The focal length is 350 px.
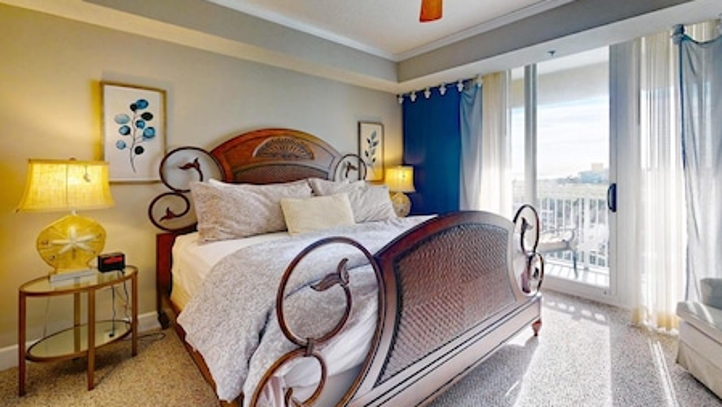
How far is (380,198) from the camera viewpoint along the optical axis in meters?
3.35

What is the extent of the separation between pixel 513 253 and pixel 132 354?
260cm

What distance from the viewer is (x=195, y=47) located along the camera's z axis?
3.09m

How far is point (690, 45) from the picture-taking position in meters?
2.05

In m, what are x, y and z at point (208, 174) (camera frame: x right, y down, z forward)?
(-1.28, -0.28, 3.29)

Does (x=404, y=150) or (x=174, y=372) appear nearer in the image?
(x=174, y=372)

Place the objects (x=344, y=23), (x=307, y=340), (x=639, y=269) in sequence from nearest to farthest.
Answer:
(x=307, y=340) → (x=639, y=269) → (x=344, y=23)

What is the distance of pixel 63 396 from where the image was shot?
7.47ft

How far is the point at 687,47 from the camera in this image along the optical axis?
2.07 metres

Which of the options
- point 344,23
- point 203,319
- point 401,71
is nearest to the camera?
point 203,319

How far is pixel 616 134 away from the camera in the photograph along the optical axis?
261cm

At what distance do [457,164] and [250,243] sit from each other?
8.04 feet

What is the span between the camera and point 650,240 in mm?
2422

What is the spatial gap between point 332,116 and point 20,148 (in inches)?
94.2

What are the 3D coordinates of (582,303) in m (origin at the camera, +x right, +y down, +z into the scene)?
(2.04, 0.90, 2.99)

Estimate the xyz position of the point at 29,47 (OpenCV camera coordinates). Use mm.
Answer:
(-2109, -1042, 2568)

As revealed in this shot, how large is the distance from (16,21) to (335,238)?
2.72 meters

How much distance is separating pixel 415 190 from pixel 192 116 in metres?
2.57

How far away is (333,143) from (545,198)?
7.91ft

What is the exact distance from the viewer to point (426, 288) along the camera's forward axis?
5.38 feet

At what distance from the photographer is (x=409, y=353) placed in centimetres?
163

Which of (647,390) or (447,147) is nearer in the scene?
(647,390)

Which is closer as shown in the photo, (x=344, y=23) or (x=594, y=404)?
(x=594, y=404)
